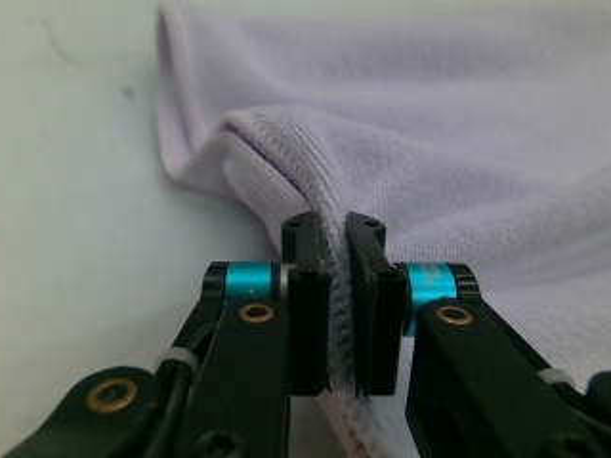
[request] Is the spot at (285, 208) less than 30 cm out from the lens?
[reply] Yes
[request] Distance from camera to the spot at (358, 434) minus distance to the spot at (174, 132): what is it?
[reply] Around -7.0 cm
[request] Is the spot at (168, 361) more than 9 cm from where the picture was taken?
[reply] No
